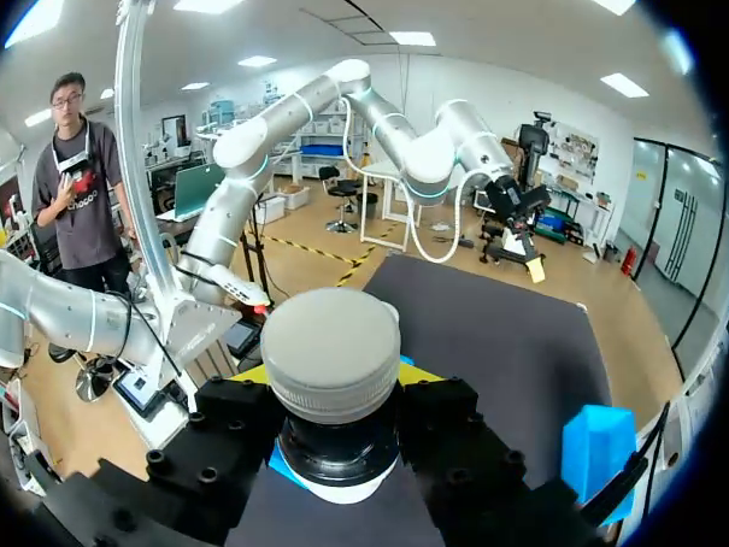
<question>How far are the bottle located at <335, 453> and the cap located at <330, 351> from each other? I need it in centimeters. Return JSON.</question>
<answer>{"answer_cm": 4.7}</answer>
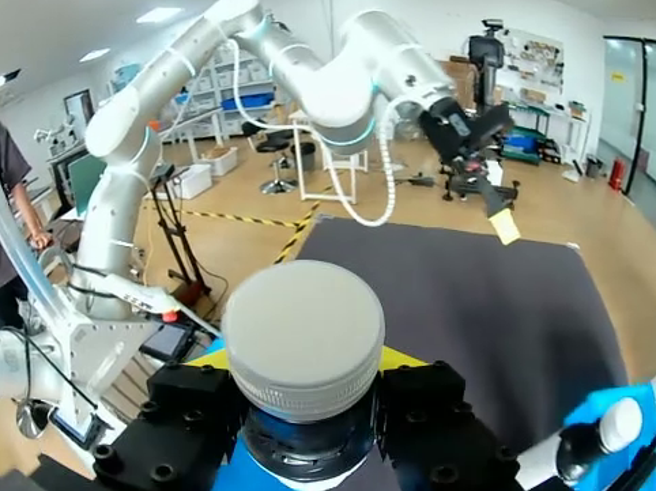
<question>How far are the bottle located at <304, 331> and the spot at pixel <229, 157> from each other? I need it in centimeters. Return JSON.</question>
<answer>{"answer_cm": 340.7}</answer>
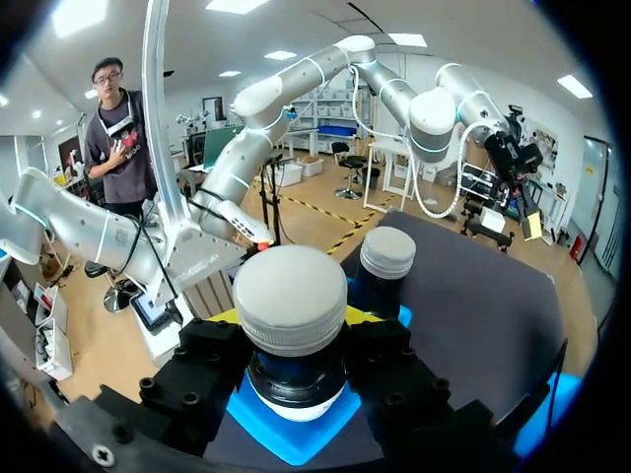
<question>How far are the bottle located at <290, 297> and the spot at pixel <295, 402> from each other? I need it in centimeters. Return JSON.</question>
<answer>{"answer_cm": 6.7}</answer>
